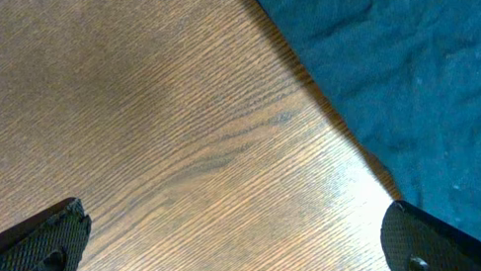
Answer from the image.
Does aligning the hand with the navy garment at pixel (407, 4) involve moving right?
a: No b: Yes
b: Yes
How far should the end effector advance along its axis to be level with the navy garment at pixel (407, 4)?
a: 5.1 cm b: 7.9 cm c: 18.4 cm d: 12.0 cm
d: 12.0 cm
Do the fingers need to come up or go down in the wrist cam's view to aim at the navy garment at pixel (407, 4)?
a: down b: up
b: up
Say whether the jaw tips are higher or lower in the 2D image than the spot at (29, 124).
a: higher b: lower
b: lower
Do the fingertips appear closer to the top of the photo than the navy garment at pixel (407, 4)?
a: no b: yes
a: no
